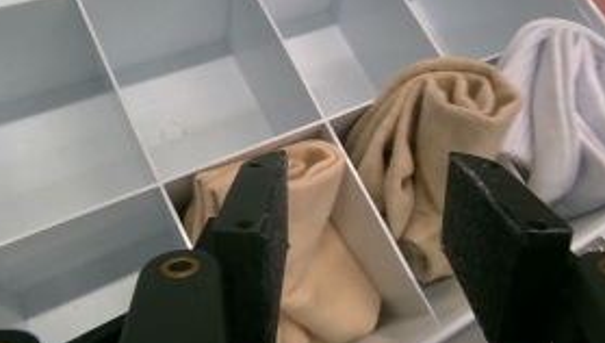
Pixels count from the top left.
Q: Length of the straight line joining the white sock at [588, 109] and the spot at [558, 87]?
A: A straight line from the white sock at [588, 109] to the spot at [558, 87] would be 0.6 inches long.
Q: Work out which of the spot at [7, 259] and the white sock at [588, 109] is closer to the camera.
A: Of the spot at [7, 259] and the white sock at [588, 109], the camera is closer to the spot at [7, 259].
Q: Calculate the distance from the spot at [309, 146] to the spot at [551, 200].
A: As the crow flies, the spot at [309, 146] to the spot at [551, 200] is 3.8 inches.
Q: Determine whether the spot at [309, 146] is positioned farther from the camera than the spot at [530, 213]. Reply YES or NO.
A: YES.
